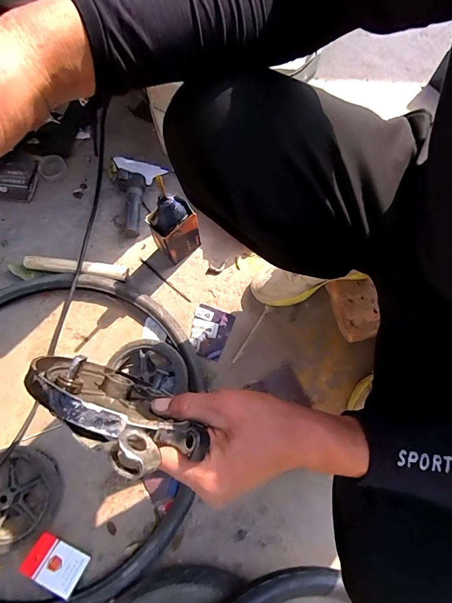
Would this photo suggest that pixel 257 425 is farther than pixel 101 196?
No

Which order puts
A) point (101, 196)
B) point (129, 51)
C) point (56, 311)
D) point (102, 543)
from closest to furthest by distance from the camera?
point (129, 51)
point (102, 543)
point (56, 311)
point (101, 196)

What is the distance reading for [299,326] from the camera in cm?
72.6

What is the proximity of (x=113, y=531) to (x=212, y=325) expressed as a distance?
404 millimetres

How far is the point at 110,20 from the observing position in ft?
0.70

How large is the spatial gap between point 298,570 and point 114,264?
25.29 inches

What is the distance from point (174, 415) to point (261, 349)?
45.1 cm

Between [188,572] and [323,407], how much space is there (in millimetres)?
354

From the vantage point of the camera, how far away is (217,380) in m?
0.69

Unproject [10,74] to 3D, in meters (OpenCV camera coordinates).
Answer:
(-0.114, -0.120, 0.185)

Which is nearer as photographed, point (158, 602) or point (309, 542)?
point (158, 602)

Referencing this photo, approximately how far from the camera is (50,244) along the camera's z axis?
766 millimetres

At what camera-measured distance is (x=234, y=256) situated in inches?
30.48

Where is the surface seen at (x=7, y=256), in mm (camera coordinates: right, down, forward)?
(-471, -97, 757)

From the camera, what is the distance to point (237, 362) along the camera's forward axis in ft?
2.30

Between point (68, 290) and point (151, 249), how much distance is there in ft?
0.63

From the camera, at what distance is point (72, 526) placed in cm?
60.0

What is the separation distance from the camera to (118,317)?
72.9cm

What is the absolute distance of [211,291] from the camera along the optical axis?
75.1cm

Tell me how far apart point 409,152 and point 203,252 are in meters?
0.46

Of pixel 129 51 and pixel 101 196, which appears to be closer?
pixel 129 51

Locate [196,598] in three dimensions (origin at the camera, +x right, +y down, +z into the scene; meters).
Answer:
(-0.044, 0.438, 0.519)

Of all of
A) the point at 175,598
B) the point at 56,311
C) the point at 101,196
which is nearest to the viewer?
the point at 175,598
